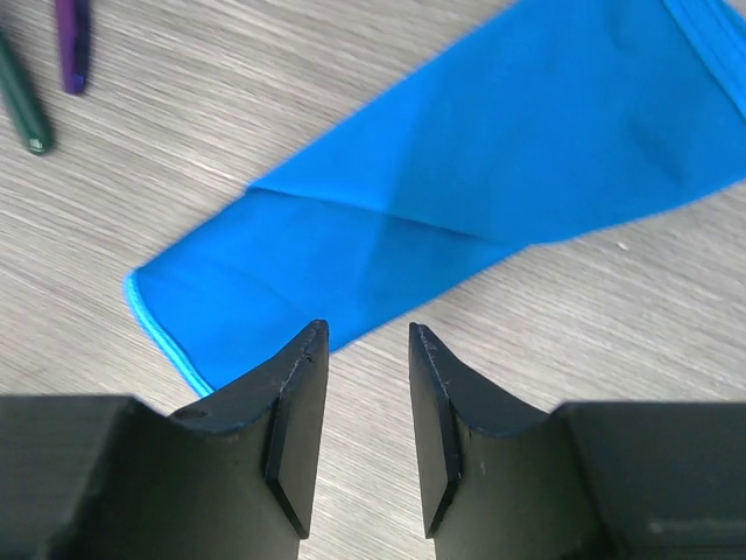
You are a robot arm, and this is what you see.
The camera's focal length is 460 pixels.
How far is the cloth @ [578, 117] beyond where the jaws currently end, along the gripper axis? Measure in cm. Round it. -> Roughly 6 cm.
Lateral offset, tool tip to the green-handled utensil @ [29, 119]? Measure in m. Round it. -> 0.17 m left.
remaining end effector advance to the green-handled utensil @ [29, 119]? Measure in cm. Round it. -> Roughly 12 cm.
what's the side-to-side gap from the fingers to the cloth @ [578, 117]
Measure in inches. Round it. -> 3 in right.
